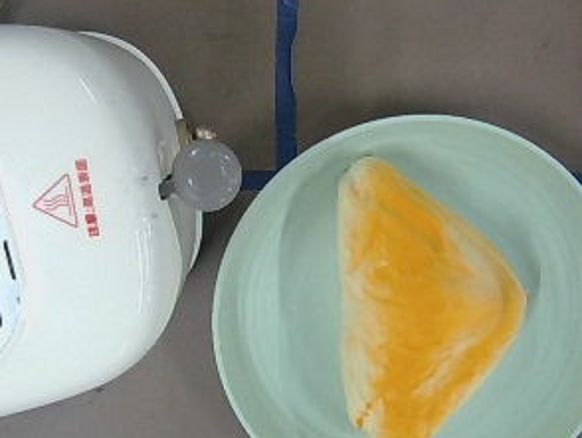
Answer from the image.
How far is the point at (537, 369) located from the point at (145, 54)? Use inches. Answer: Approx. 9.9 in.
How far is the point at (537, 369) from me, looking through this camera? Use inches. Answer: Approx. 18.3 in.
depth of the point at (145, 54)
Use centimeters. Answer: Approx. 44.1 cm.
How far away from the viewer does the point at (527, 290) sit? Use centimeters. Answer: Approx. 46.2 cm.
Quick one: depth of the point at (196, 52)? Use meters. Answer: Approx. 0.442 m.
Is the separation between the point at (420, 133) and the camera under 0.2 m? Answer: No.
